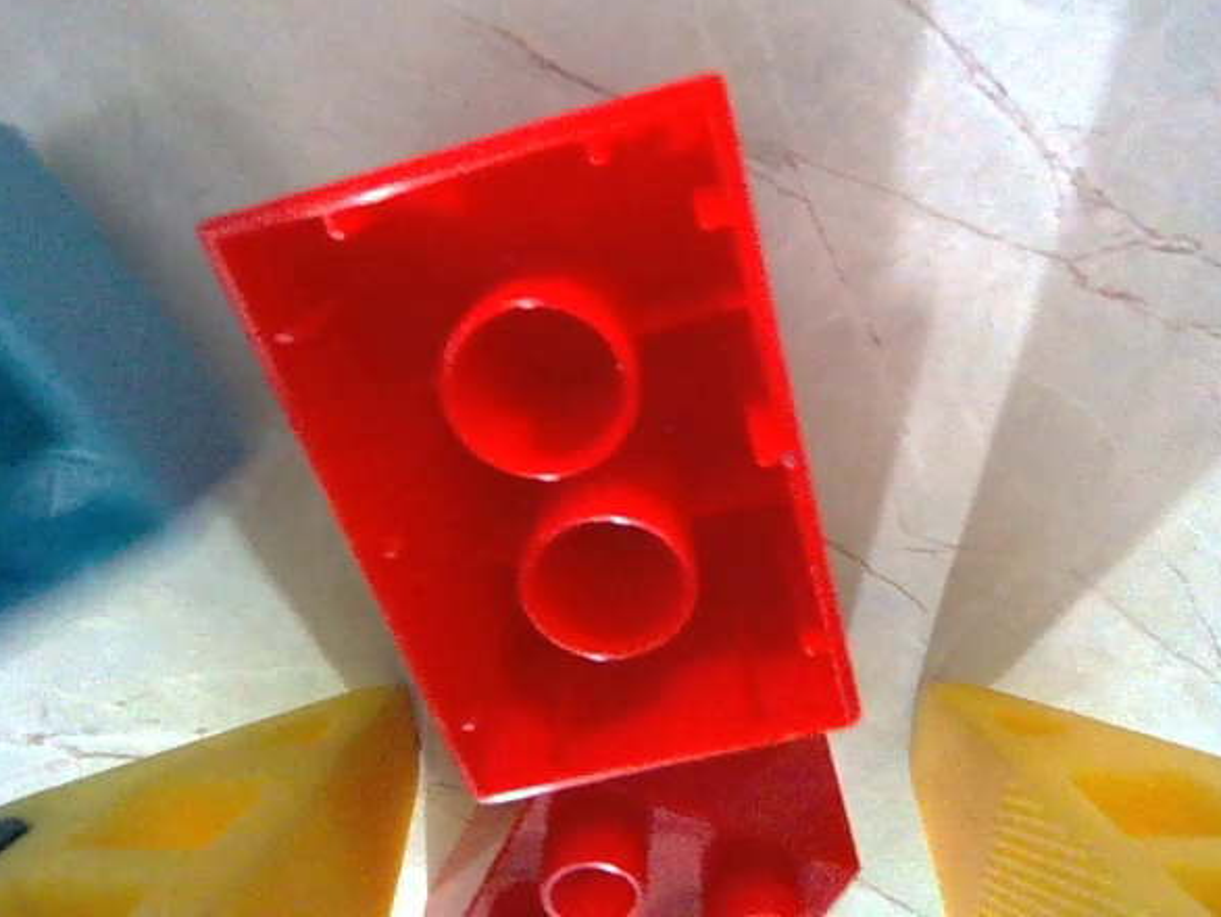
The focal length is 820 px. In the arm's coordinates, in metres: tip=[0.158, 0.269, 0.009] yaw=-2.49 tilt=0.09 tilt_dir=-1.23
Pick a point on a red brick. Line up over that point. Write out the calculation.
Red brick: at (546, 522)
Going straight down, the gripper lands at: (663, 728)
Gap right in the picture ≈ -0.009 m
Gap up in the picture ≈ 0.037 m
Picture right, in the arm's axes = (cos(yaw), sin(yaw)) = (cos(-2.49), sin(-2.49)) = (-0.795, -0.606)
Picture up, in the arm's axes = (-sin(yaw), cos(yaw)) = (0.606, -0.795)
Move = gap right × picture right + gap up × picture up = -0.009 × (-0.795, -0.606) + 0.037 × (0.606, -0.795) = (0.030, -0.024) m
New position = tip + move = (0.158, 0.269) + (0.030, -0.024) = (0.188, 0.245) m
Length of the move = √(0.030² + (-0.024)²) = 0.038 m
Lined up before the move (within 0.02 m)? 0.038 ≥ 0.02, so no
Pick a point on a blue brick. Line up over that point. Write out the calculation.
Blue brick: at (78, 438)
Going straight down, the gripper lands at: (663, 728)
Gap right in the picture ≈ -0.050 m
Gap up in the picture ≈ 0.040 m
Picture right, in the arm's axes = (cos(yaw), sin(yaw)) = (cos(-2.49), sin(-2.49)) = (-0.795, -0.606)
Picture up, in the arm's axes = (-sin(yaw), cos(yaw)) = (0.606, -0.795)
Move = gap right × picture right + gap up × picture up = -0.050 × (-0.795, -0.606) + 0.040 × (0.606, -0.795) = (0.064, -0.002) m
New position = tip + move = (0.158, 0.269) + (0.064, -0.002) = (0.222, 0.267) m
Length of the move = √(0.064² + (-0.002)²) = 0.064 m
Lined up before the move (within 0.02 m)? 0.064 ≥ 0.02, so no
